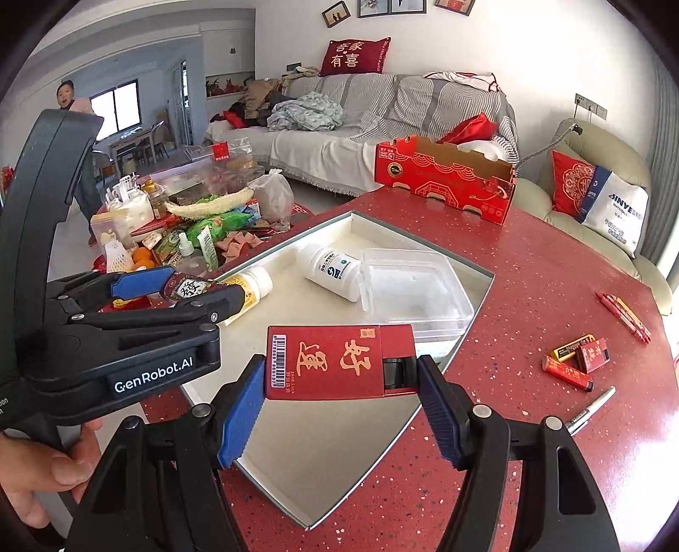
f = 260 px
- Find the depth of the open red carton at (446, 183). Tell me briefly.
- Looks like 447 mm.
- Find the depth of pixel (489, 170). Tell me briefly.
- Looks like 541 mm.
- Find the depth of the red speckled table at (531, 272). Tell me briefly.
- Looks like 322 mm.
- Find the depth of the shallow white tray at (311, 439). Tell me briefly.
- Looks like 162 mm.
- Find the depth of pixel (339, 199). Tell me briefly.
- Looks like 1560 mm.
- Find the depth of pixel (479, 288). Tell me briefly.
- Looks like 268 mm.
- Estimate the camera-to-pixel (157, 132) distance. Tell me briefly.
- It's 3348 mm away.
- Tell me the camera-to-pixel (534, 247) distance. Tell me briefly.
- Roughly 380 mm.
